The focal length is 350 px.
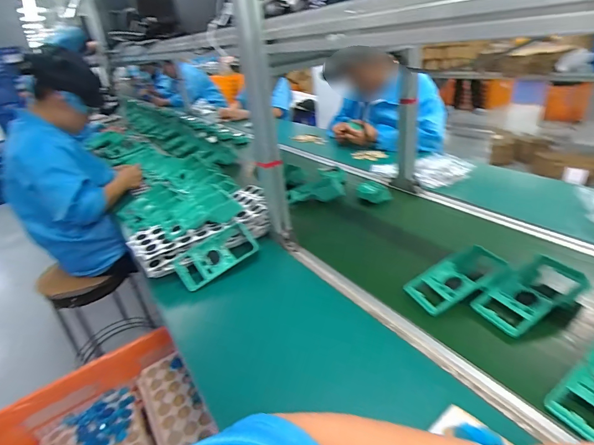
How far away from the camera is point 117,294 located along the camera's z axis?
174.2 centimetres

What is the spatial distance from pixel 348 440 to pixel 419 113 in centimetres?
127.2

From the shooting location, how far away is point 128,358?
1.225m

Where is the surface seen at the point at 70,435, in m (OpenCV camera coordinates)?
(-0.673, 0.634, 1.038)

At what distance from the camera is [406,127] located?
3.338 ft

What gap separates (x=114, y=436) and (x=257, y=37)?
1.122m

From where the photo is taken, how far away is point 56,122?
1.176 m

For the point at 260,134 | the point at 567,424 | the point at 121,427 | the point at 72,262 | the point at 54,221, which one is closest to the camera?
the point at 567,424

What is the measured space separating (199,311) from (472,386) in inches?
20.50

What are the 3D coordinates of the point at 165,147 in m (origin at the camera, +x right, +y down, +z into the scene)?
(-0.749, -0.429, 1.973)

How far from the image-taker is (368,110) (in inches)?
61.63

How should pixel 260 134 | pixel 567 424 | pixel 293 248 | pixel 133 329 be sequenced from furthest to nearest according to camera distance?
pixel 133 329 > pixel 293 248 > pixel 260 134 > pixel 567 424

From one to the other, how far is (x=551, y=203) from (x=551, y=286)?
321 millimetres

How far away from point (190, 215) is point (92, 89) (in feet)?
3.349

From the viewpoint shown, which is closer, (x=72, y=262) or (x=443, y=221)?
(x=443, y=221)

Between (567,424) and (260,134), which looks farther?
(260,134)

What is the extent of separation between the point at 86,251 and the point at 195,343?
860 mm

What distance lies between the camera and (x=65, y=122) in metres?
1.213

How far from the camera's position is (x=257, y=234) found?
896 millimetres

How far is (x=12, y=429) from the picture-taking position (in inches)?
38.37

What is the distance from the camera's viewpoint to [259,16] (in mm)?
649

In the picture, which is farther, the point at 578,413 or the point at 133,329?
the point at 133,329

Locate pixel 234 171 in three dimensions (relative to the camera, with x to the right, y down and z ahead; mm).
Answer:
(-296, -238, 1633)
